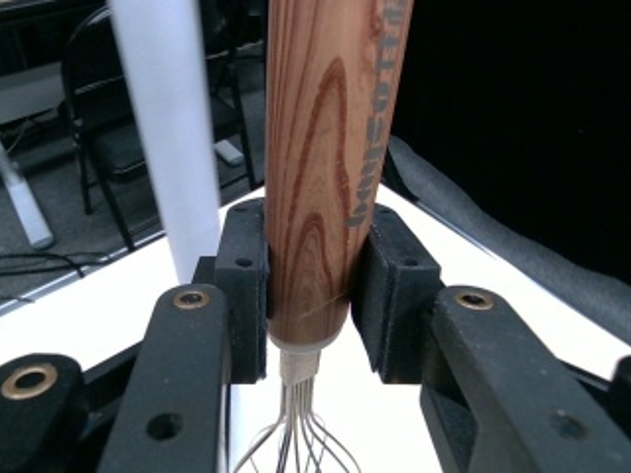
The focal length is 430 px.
When point (292,294) and point (50,261) are compared by camera distance, the farther is point (50,261).
Measured from the camera, point (515,26) is 805 mm away.
Point (38,20) lies at roughly 874 mm from the camera.
Seen from the camera, of point (247,341) and point (590,229) the further one is point (590,229).
